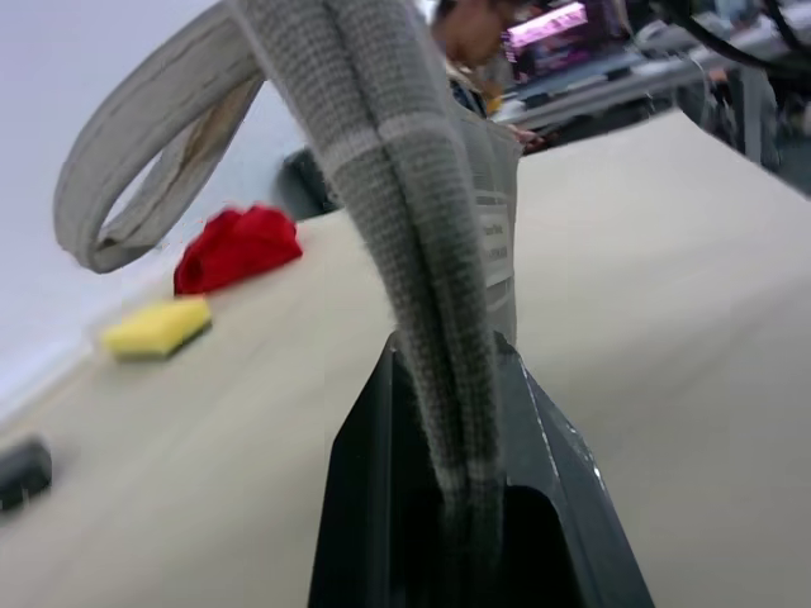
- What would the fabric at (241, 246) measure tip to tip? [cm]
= 16
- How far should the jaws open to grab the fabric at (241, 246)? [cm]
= 9
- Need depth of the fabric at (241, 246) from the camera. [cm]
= 64
